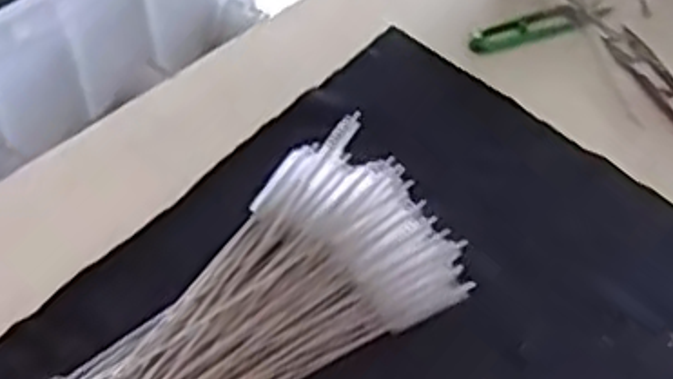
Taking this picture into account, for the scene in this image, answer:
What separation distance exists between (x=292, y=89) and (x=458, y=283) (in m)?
0.198

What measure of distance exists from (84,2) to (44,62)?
0.082 meters

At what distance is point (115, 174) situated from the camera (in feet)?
2.177

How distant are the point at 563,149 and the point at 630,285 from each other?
4.33 inches

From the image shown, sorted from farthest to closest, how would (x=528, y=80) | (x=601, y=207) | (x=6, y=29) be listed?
(x=6, y=29) > (x=528, y=80) > (x=601, y=207)

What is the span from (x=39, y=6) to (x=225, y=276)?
65.6cm

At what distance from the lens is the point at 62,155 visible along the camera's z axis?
669mm

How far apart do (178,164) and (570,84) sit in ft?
0.890

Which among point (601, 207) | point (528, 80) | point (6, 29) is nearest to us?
point (601, 207)

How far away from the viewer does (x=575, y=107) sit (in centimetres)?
68.2

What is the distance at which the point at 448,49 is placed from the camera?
72.0 cm

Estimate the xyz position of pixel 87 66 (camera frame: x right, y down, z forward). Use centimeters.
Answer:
(-28.2, -14.0, 115.9)

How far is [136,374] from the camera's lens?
52.0cm

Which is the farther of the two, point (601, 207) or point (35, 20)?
point (35, 20)

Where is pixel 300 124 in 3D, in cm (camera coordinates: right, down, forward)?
(-2.4, -4.4, 68.0)

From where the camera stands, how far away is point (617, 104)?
685 mm

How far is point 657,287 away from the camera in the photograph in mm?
585

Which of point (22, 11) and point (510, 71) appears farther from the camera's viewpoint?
point (22, 11)

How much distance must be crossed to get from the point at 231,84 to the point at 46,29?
0.501 m

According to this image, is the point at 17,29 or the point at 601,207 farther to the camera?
the point at 17,29

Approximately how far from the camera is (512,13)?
748mm

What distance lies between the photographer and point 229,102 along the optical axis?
68.9cm

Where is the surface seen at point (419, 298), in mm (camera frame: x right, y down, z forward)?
(45, 59, 556)
